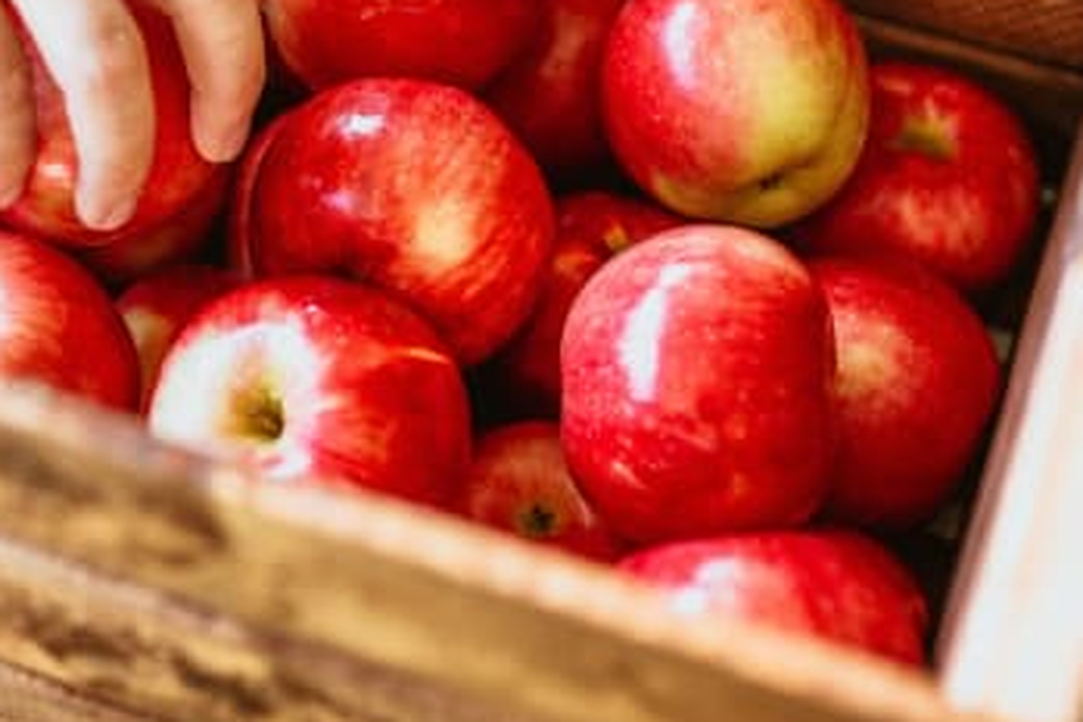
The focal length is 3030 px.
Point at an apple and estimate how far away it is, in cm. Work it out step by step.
Pixel: (318, 387)
Edge pixels: (169, 350), (471, 427)
Size in the image = √((471 - 169)² + (427 - 350)²) = 312 px
Actual size ≈ 7.3 cm
Depth = focal length · actual size / size in the image = 3030 · 7.3 / 312 = 70.9 cm
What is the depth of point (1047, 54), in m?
0.836
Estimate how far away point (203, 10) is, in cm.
68.9
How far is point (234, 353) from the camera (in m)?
0.717
